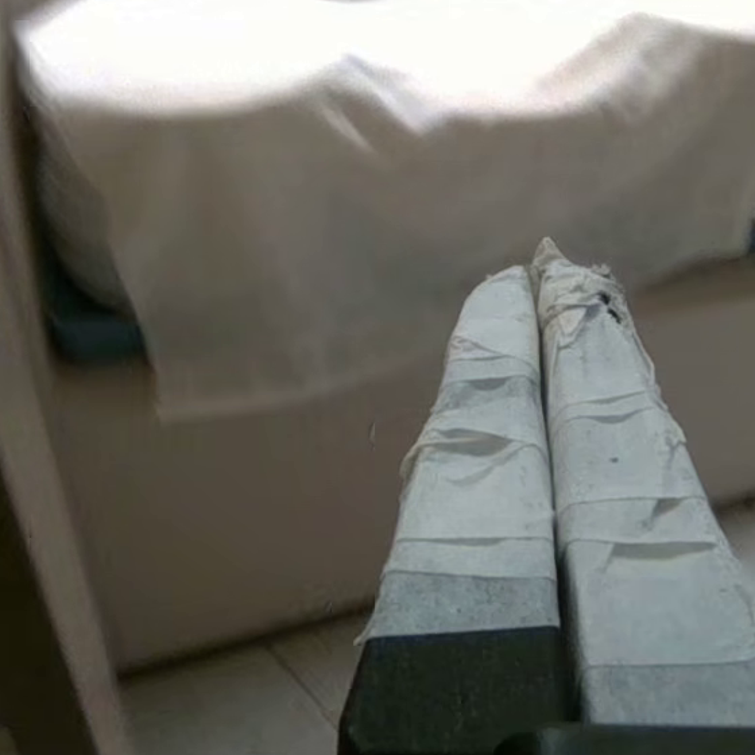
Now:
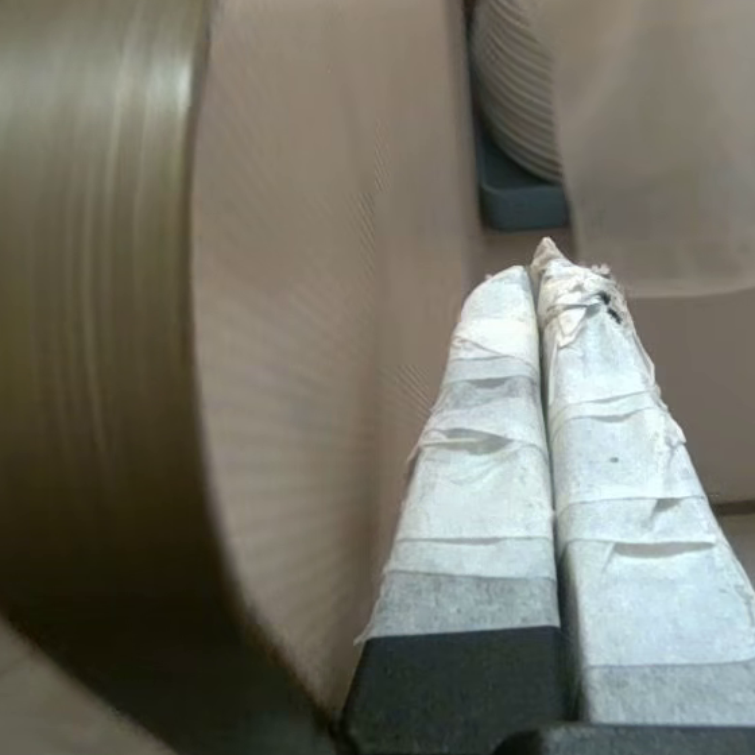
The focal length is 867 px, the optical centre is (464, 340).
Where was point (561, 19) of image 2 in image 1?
[108, 163]
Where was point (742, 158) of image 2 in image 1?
[292, 281]
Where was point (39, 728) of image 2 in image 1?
out of view
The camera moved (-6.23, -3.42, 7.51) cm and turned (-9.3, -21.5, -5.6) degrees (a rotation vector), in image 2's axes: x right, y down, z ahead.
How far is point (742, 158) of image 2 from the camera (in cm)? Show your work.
Match in image 1: (292, 281)
Lens distortion: small
Without the rotation = (292, 281) rotated by (9.3, 21.5, 5.6) degrees = (635, 135)
Disparity in x = 635 - 742 = -107 px
Pixels from centre = 635 - 464 = 171 px
Depth = (focal length · move right - pixels from centre · move ahead) / disparity = (867 · (-6.23) - 171 · 7.51) / (-107) = (-5401.41 - 1284.21) / (-107) = -6685.62 / (-107) = 62.5 cm
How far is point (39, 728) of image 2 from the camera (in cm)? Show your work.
Match in image 1: out of view, so can't triangulate
Depth ≈ 89.4 cm
